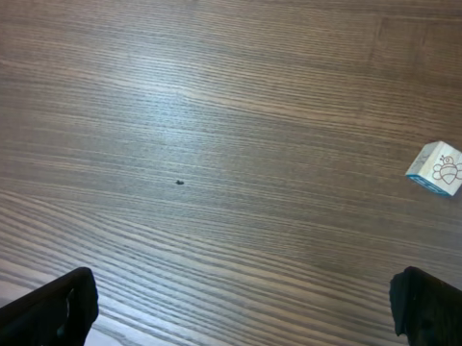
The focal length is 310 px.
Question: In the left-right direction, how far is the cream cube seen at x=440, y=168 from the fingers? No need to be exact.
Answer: 14 cm right

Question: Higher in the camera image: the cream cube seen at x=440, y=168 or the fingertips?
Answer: the cream cube seen at x=440, y=168

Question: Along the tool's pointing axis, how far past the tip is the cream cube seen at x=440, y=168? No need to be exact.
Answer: ~14 cm

